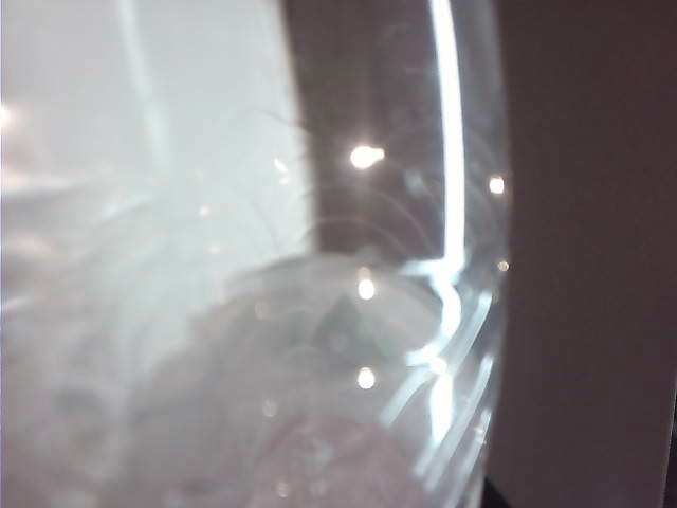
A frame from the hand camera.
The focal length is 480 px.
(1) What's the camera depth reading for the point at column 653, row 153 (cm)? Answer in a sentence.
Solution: The point at column 653, row 153 sits about 34.8 cm away.
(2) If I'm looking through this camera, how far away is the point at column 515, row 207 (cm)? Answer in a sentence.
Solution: The camera is 37.5 cm from the point at column 515, row 207.
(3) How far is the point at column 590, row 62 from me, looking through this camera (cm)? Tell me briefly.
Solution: 35.3 cm.
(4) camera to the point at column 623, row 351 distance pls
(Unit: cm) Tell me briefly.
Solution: Looks like 37.0 cm.
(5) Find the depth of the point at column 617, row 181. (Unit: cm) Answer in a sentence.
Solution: I'd estimate 35.7 cm.
